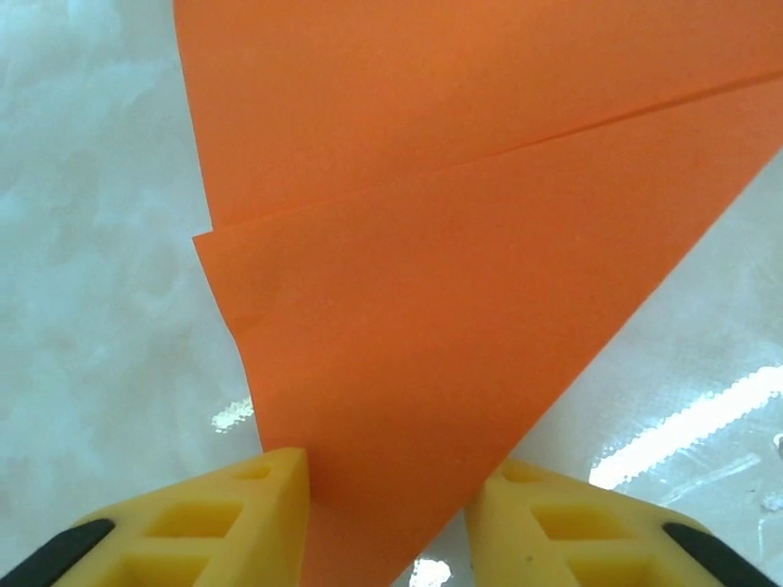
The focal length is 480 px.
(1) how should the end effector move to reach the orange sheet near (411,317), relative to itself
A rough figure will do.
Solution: You'd move 0 inches right, 1 inch up and 1 inch forward.
